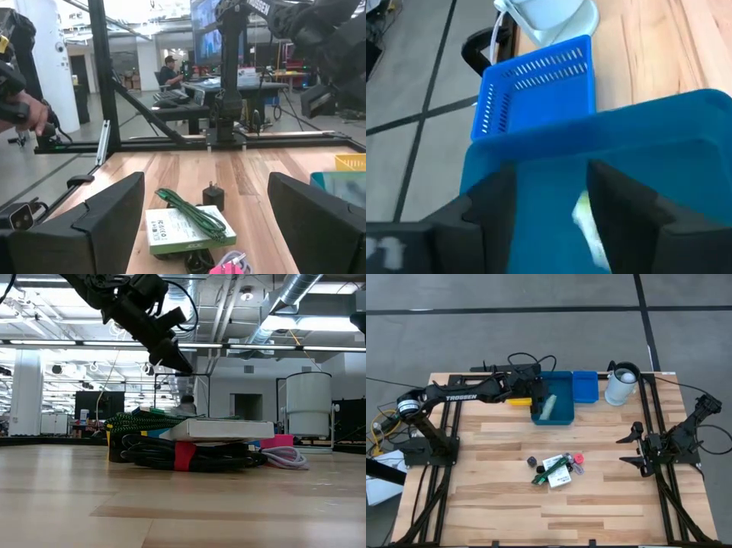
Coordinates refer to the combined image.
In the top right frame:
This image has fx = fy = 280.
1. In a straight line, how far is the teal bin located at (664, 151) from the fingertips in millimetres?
197
